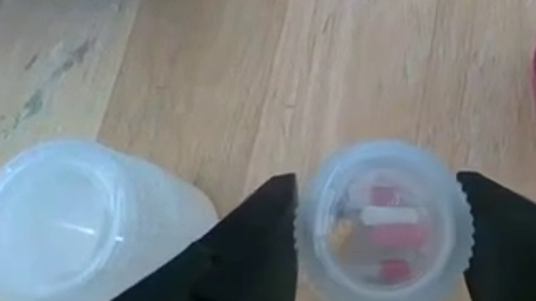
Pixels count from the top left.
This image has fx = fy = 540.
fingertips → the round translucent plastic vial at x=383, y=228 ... 13 mm
